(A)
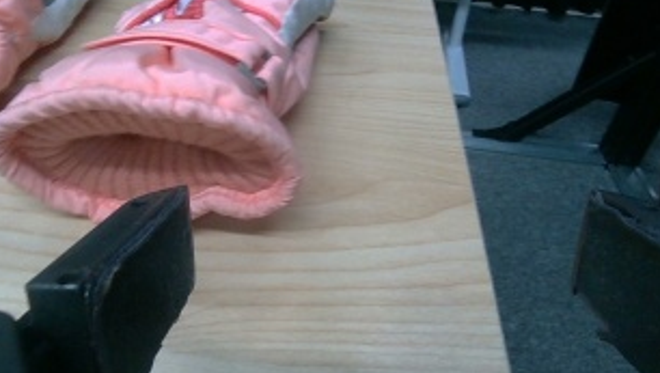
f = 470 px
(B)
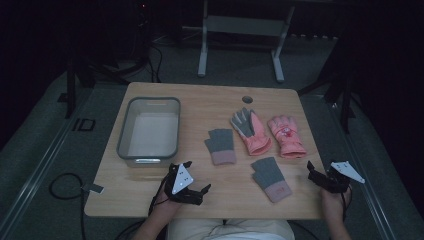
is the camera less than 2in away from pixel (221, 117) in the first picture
no
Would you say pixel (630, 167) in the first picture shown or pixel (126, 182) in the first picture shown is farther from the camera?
pixel (630, 167) in the first picture shown
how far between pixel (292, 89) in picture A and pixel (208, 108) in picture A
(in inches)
2.8in
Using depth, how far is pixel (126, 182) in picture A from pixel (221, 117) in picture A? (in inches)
2.1in
